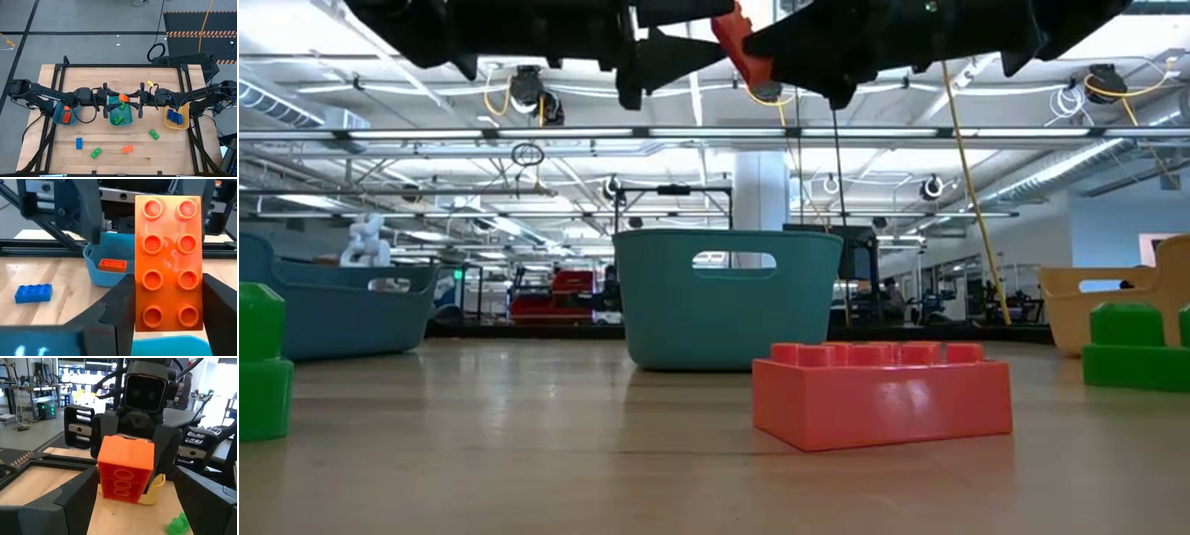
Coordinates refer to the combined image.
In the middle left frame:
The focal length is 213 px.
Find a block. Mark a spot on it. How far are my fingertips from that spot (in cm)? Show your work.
Where the fingertips would meet: pixel (166, 282), depth ≈ 10.9 cm
Block: pixel (168, 261), depth ≈ 10.0 cm
Ahead = object depth − fingertip depth = 10.0 − 10.9 = -0.9 cm
Right of the fingertips ≈ 0.0 cm
Down from the fingertips ≈ -1.2 cm
Straight-line distance = √(ahead² + right² + down²) = √((-0.9)² + 0.0² + (-1.2)²) = 1.5 cm
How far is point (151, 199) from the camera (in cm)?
10.0
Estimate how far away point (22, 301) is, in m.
0.417
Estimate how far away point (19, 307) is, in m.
0.408
